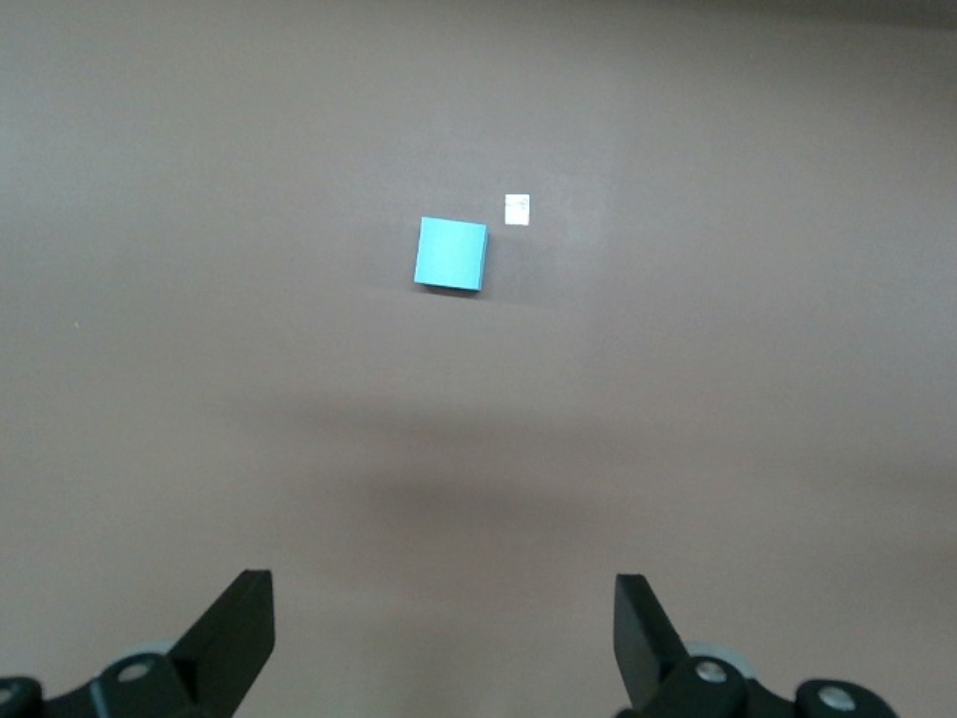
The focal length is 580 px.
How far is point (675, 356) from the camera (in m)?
0.602
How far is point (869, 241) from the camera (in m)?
0.582
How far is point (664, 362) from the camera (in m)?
0.604
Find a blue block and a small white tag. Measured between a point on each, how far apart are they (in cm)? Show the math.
Blue block: pixel (450, 261), depth ≈ 57.1 cm
Small white tag: pixel (516, 202), depth ≈ 58.0 cm
Offset in the image plane ≈ 8.9 cm
Depth offset = 58.0 - 57.1 = 0.9 cm
Straight-line distance = sqrt(offset in the image plane^2 + depth offset^2) = sqrt(8.9^2 + 0.9^2) = 8.9 cm
